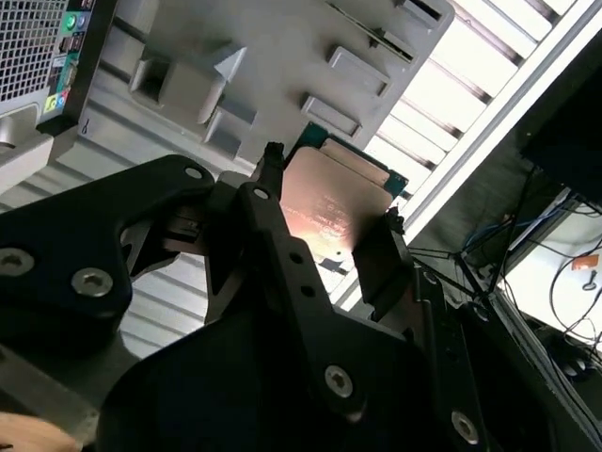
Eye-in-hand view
[request] Distance between the flat square cpu seen at (332, 201) and the point at (97, 154) please
[reply] 33 centimeters.
[request] Along the viewing direction, how far away is the point at (476, 398)?
[reply] 7 centimeters.
[request] Estimate how far from the lens the point at (524, 159) is.
[reply] 126 centimeters.
[request] Ranking the point at (401, 89) and the flat square cpu seen at (332, 201) by distance from the camera, which comes out farther?
[reply] The point at (401, 89).
[request] For the log: distance between the point at (39, 57) and the point at (401, 89)?
[reply] 29 centimeters.
[request] The point at (378, 224) vs the point at (97, 154), which is nearer the lens?
[reply] The point at (378, 224).
[request] Camera-to-point at (207, 26) range?
[reply] 31 centimeters.
[request] Guess how far the point at (39, 57) is from the lens.
[reply] 26 centimeters.
